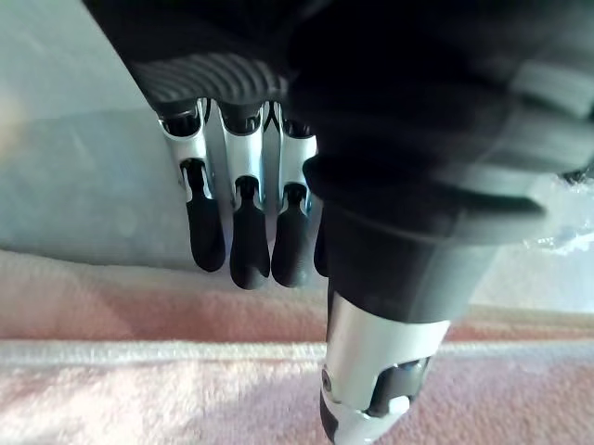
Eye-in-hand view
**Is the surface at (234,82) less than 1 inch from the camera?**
no

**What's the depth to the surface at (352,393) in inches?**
roughly 3.5 inches

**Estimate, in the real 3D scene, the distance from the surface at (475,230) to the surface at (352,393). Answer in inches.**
roughly 2.6 inches

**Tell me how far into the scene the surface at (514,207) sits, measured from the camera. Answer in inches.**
roughly 2.1 inches

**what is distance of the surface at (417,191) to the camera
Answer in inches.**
roughly 2.0 inches

